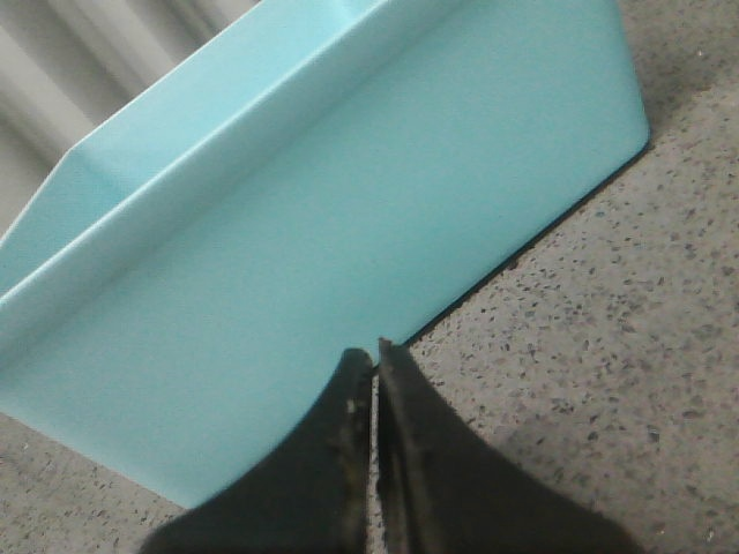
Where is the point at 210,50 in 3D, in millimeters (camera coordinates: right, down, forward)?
(-115, -147, 414)

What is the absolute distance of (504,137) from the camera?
186 millimetres

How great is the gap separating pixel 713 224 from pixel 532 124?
0.062 m

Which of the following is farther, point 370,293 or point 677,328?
point 370,293

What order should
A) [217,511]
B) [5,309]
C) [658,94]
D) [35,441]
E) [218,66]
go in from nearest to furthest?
[217,511]
[5,309]
[658,94]
[35,441]
[218,66]

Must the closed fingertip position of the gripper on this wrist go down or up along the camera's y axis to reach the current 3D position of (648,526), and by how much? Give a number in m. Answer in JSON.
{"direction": "down", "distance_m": 0.027}

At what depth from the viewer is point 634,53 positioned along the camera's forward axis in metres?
0.275

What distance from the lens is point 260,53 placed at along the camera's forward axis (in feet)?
1.401

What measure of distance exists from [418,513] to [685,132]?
0.660ft

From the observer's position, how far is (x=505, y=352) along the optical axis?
18.3 cm

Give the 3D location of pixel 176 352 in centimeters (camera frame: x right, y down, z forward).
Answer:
(-5.8, 3.0, 17.2)

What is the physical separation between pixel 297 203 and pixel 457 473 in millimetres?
112

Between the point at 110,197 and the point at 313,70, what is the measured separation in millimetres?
301

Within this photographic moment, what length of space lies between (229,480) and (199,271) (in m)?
0.082

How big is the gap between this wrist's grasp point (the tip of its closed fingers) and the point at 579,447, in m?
0.065

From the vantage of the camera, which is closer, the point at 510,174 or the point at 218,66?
the point at 510,174

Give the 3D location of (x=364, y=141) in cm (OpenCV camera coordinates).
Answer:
(-0.2, -3.3, 16.8)

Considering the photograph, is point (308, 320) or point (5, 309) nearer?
point (5, 309)

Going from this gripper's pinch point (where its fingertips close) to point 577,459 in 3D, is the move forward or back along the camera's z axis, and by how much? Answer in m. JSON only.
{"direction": "forward", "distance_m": 0.029}

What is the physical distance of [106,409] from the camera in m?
0.171

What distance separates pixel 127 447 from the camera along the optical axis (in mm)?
179

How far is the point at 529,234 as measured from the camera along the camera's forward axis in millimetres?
208

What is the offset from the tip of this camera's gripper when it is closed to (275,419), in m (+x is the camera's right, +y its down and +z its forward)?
(-0.032, 0.024, 0.080)

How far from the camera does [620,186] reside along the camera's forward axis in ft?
0.690

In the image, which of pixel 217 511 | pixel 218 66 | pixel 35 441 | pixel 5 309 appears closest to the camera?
pixel 217 511

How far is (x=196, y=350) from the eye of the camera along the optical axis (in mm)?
174

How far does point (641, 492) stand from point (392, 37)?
5.15 inches
